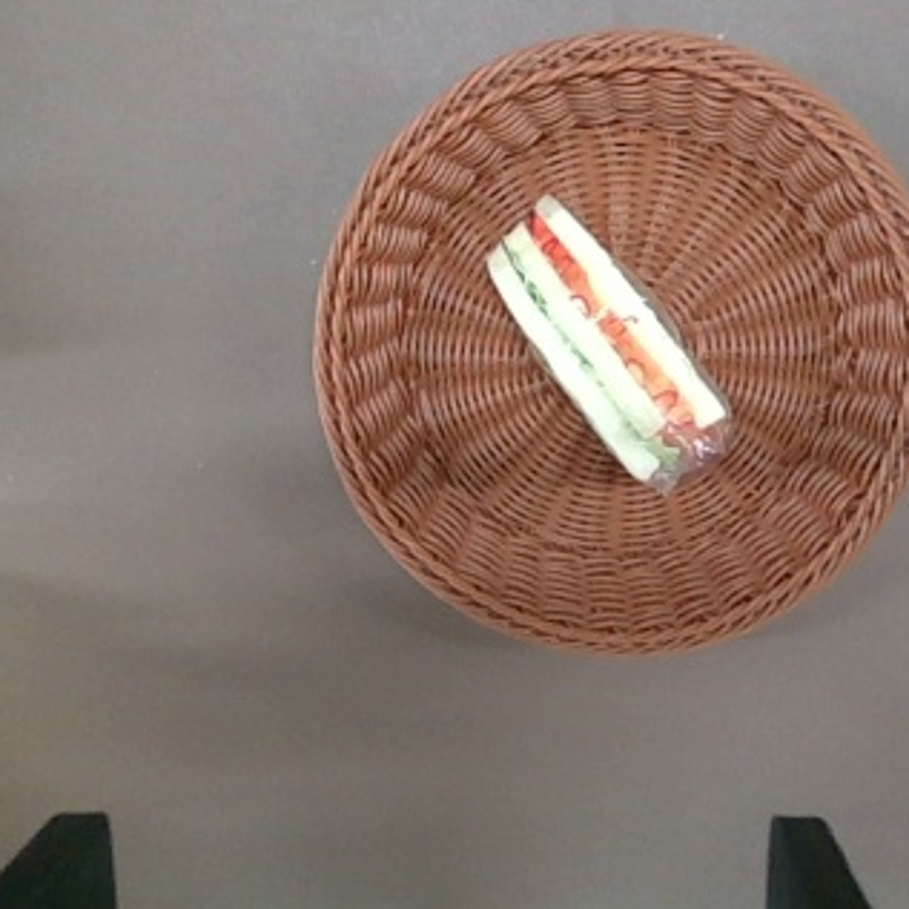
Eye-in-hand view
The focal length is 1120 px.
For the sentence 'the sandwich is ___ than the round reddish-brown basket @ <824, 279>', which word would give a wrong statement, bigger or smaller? bigger
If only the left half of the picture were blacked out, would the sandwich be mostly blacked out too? no
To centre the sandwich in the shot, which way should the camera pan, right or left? right
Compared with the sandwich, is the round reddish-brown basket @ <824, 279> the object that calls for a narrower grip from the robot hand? no
